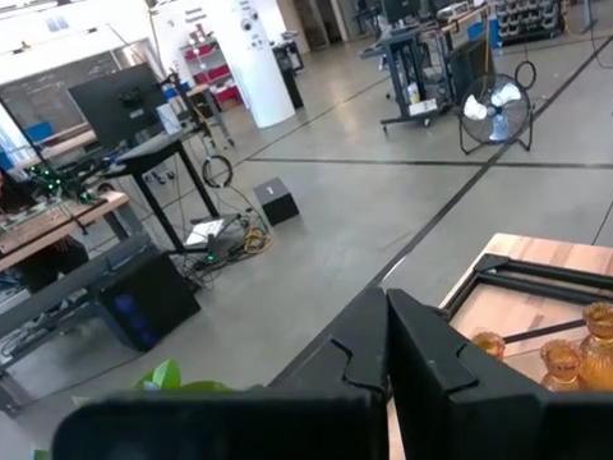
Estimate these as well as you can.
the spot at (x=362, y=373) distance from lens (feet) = 0.2
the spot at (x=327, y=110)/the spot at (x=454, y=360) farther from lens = spot at (x=327, y=110)
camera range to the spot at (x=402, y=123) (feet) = 16.1
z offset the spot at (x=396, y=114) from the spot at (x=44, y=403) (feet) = 8.4
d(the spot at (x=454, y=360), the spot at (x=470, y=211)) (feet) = 9.8
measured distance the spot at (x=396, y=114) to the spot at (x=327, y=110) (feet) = 4.7
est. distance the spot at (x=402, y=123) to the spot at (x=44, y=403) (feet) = 13.9
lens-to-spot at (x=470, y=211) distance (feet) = 9.2
